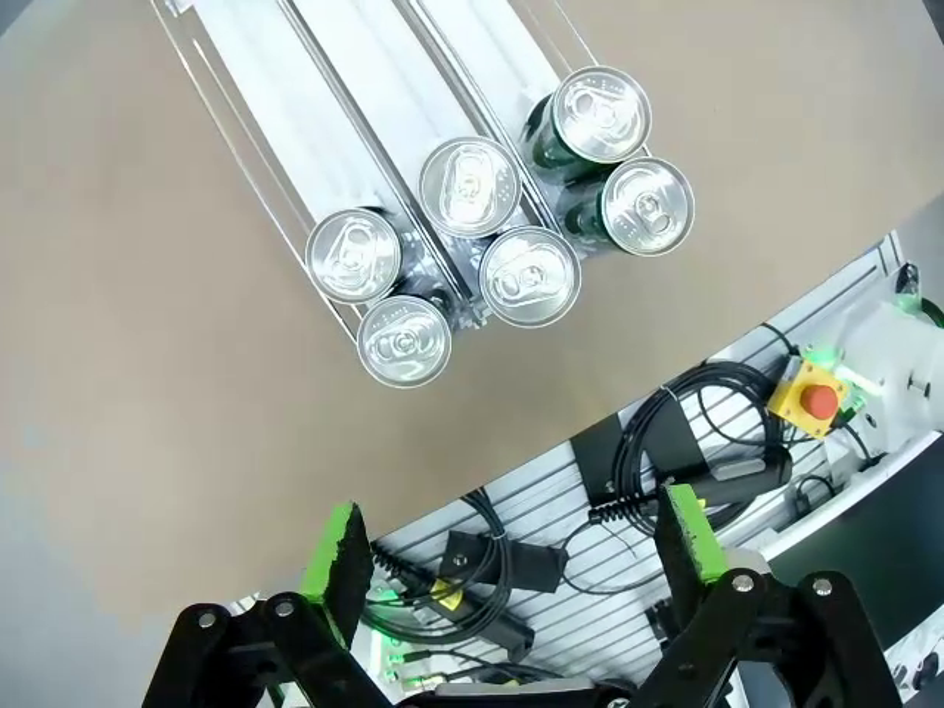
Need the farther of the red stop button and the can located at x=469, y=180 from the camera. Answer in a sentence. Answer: The red stop button is the more distant one.
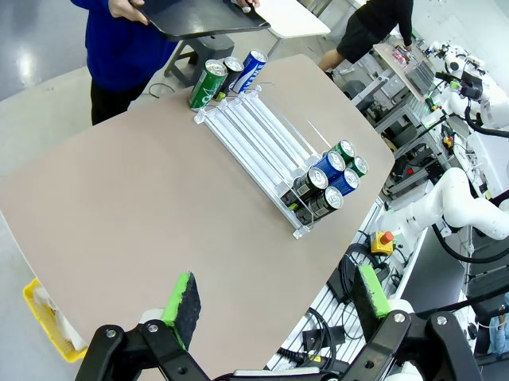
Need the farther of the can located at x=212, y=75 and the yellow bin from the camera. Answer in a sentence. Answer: The yellow bin is the more distant one.
